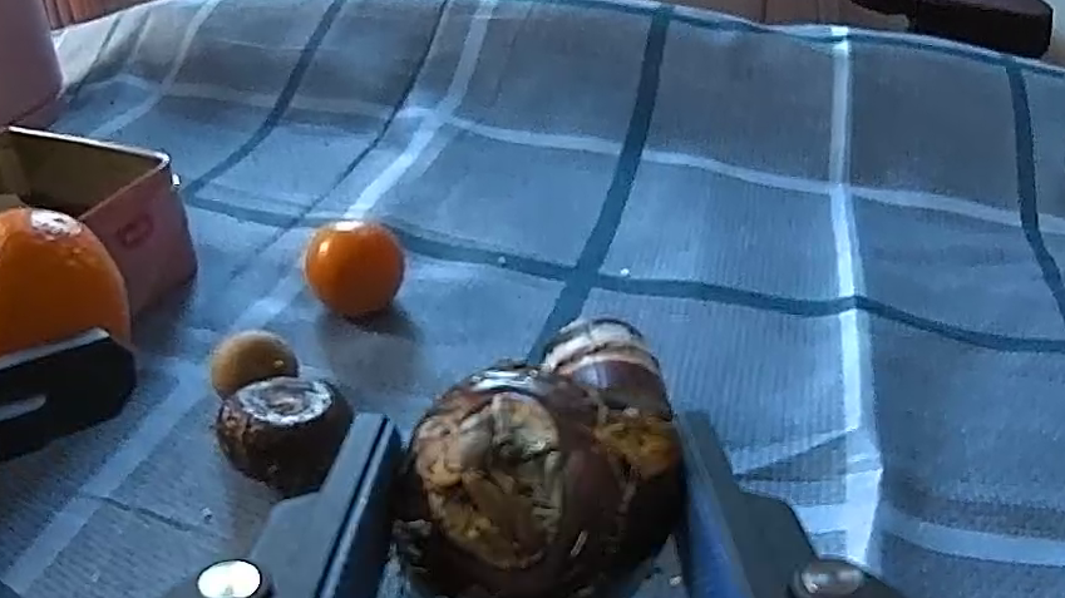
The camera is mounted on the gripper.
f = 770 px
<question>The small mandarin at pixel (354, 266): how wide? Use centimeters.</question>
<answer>3.7 cm.</answer>
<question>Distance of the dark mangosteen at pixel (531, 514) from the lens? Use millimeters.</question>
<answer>94 mm.</answer>
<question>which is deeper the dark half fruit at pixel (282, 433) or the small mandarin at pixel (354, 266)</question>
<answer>The small mandarin.</answer>
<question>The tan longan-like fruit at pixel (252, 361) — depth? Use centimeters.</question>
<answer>21.9 cm.</answer>
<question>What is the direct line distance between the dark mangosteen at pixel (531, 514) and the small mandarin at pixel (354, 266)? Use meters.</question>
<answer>0.179 m.</answer>
